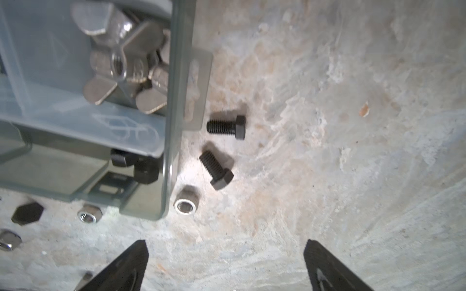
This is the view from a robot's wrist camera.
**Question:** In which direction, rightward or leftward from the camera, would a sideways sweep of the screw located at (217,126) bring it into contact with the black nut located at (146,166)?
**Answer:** leftward

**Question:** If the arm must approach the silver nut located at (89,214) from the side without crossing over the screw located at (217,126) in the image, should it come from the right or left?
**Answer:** left

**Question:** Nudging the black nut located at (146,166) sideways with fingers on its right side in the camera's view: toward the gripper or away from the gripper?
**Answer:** away from the gripper

